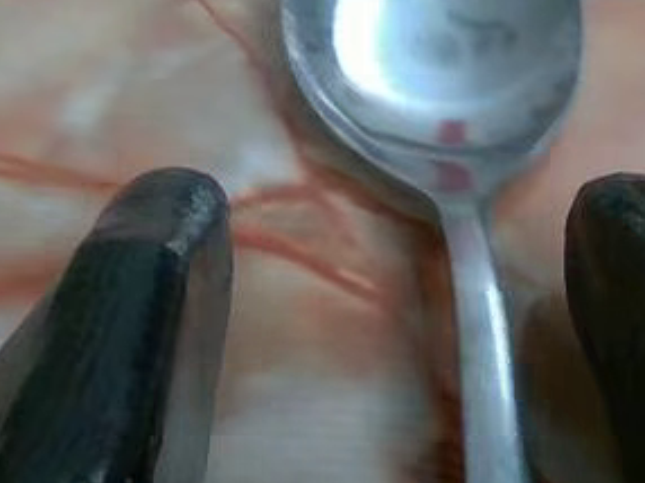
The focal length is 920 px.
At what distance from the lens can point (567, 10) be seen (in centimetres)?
12.8

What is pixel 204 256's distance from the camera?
93mm

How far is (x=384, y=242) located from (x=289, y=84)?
30mm

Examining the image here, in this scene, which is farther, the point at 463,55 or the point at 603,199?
the point at 463,55

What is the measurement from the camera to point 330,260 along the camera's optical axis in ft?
0.35

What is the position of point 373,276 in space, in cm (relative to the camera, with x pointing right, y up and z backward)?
(0.6, -0.4, -10.6)

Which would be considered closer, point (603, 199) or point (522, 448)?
point (522, 448)

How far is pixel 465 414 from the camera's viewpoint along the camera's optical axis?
8.7 cm

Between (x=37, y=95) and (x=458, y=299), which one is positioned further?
(x=37, y=95)

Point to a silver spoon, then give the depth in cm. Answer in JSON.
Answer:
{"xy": [443, 30], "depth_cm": 12.8}

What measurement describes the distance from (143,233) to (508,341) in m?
0.04

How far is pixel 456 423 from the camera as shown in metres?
0.10

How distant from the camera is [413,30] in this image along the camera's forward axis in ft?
0.42

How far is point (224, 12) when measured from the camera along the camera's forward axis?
0.433 ft

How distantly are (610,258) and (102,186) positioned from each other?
0.198ft

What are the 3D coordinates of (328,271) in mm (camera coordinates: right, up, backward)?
(0, -3, -106)

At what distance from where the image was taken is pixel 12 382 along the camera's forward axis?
67 mm

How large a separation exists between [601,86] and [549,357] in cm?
4.2
